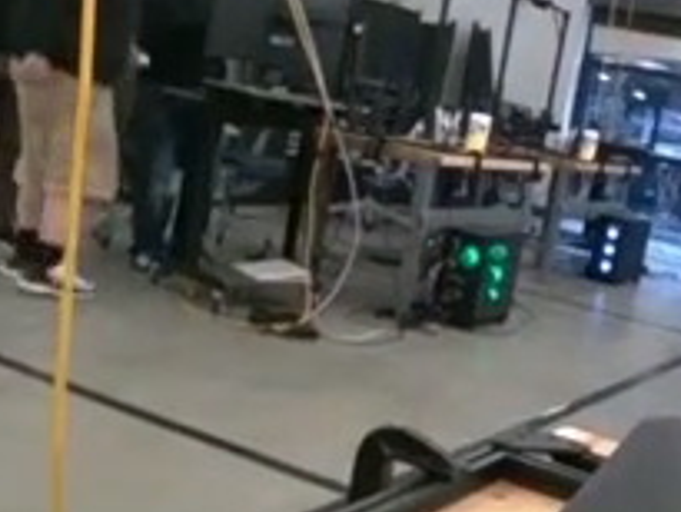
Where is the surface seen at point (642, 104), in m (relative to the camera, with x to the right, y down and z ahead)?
(1.607, -0.810, 5.576)

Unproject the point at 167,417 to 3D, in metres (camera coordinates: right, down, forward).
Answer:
(-0.485, 0.476, 3.355)

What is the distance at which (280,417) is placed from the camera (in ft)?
11.333

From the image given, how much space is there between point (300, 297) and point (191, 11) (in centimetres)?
124.2

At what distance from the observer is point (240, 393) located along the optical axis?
11.937ft

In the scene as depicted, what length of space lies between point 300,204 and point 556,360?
1.337m

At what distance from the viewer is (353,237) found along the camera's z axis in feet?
16.291

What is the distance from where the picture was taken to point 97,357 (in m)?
3.824

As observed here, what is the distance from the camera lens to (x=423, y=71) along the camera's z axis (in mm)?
4992

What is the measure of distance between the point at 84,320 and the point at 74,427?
1.135 metres

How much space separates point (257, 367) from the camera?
3.949m

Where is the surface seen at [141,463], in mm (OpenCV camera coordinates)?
(-499, 544, 2991)

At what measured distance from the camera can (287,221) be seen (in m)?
5.042

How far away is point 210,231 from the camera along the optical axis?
198.05 inches

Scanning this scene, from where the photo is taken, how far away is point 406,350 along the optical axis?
4.389m

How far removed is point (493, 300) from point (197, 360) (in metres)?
1.617
